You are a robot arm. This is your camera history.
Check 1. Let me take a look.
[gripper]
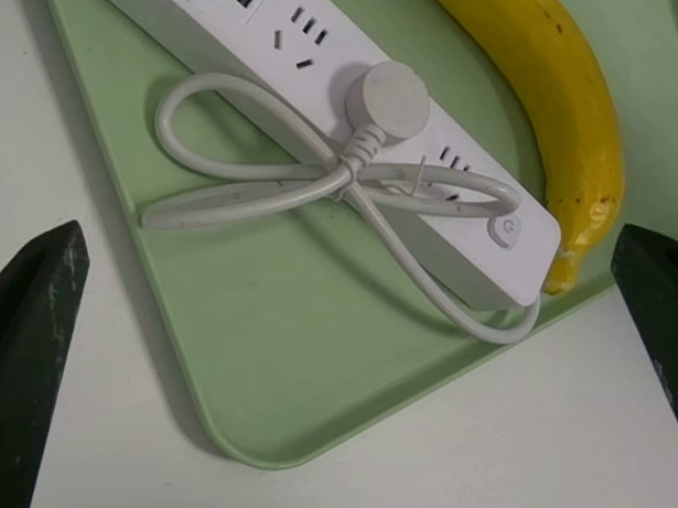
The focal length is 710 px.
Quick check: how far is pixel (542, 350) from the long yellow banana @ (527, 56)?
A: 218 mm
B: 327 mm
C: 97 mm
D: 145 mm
D
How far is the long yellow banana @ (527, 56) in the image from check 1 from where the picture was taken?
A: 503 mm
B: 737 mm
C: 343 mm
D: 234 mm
C
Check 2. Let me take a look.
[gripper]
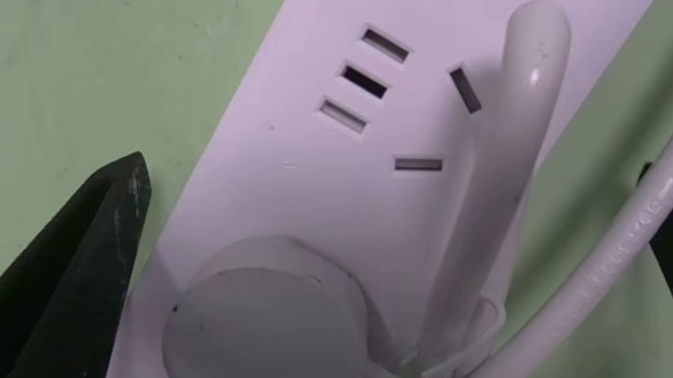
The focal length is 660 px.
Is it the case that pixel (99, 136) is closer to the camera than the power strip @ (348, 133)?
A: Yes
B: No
B
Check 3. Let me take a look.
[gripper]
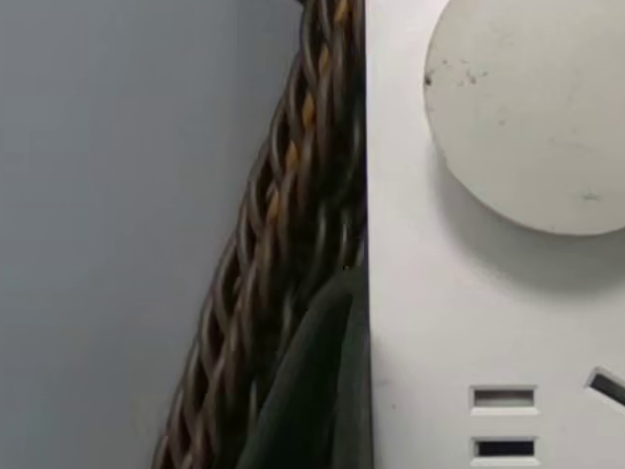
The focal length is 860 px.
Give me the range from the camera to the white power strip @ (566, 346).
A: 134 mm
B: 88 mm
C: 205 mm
A
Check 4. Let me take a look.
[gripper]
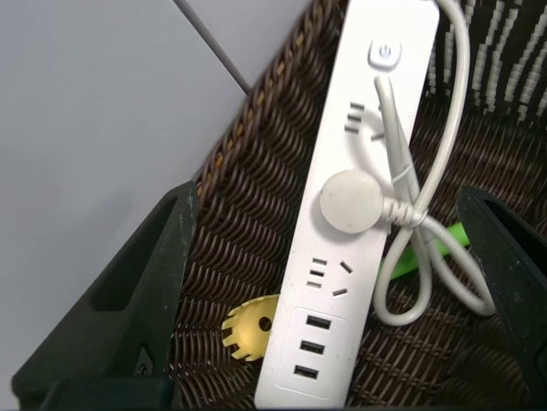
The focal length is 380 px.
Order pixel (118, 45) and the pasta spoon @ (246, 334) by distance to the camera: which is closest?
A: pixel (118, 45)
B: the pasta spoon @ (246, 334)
A
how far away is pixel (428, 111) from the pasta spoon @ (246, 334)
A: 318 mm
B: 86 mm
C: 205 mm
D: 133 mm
C
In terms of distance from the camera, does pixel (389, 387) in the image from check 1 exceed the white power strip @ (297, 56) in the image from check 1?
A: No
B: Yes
B
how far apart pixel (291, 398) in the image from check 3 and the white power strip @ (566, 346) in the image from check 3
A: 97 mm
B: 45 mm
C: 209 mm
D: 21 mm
B
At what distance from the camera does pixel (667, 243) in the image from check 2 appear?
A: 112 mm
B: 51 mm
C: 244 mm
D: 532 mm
A
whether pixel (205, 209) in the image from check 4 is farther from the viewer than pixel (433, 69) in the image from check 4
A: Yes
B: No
B
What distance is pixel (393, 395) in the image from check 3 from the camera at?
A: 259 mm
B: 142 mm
B
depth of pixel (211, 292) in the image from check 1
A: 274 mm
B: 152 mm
A
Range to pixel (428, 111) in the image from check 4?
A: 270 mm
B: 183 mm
A
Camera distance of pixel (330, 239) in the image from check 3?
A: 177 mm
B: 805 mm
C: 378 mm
A
